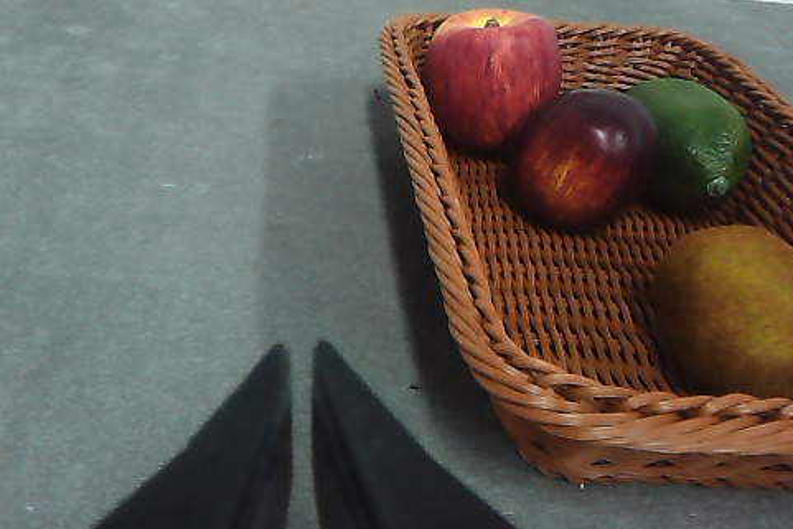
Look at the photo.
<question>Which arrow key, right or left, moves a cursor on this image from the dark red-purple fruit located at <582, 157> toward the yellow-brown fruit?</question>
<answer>Right</answer>
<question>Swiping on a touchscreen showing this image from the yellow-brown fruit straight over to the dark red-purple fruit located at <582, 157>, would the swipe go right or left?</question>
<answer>Left</answer>
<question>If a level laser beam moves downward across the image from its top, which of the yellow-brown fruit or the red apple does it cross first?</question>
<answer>The red apple</answer>
